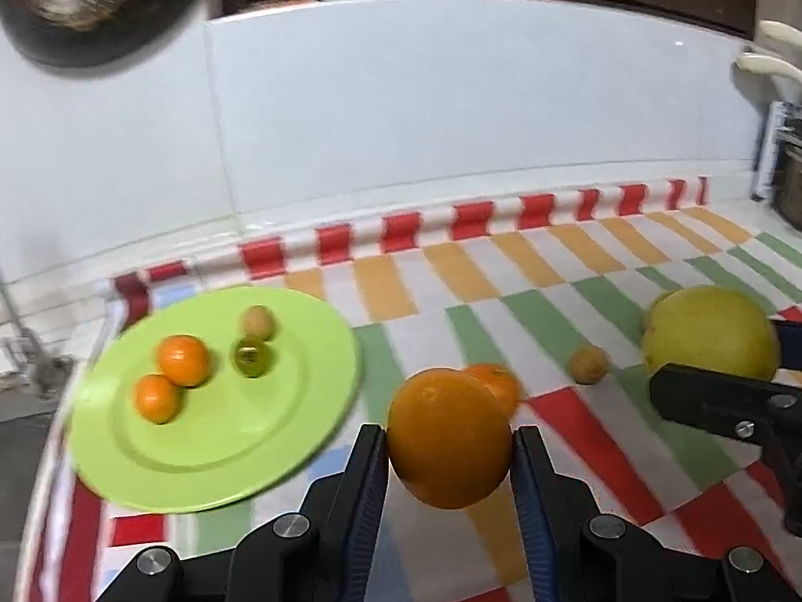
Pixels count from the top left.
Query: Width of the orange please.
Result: Approximately 3.0 cm.
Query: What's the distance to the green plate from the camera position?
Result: 25.2 cm from the camera.
